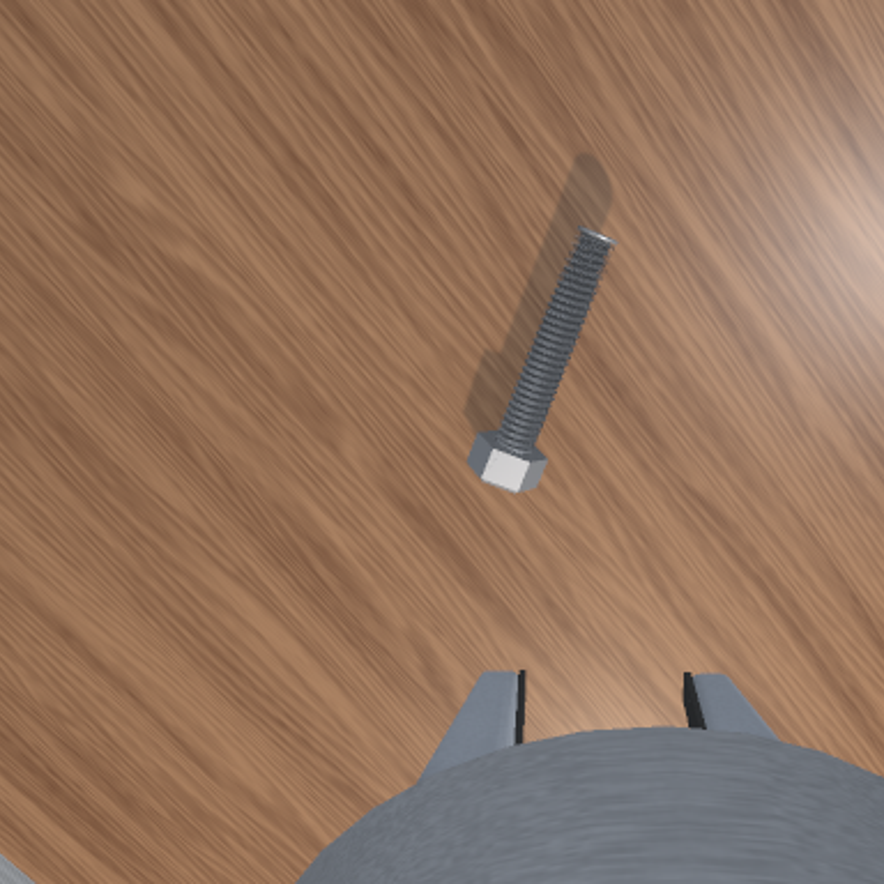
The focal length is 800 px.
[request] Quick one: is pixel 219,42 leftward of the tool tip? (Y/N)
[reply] Y
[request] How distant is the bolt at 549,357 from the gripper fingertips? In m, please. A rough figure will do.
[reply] 0.17 metres
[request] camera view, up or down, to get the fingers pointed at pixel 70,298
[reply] Up
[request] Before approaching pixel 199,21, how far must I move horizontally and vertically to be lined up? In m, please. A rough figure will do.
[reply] Left: 0.13 metres, then up: 0.13 metres
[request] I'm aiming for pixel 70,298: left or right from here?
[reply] Left
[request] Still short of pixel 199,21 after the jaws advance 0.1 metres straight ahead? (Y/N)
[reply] Y
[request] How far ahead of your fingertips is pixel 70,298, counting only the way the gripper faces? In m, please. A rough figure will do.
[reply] 0.19 metres
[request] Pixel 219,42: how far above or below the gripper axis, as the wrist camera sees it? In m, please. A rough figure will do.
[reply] Up: 0.12 metres
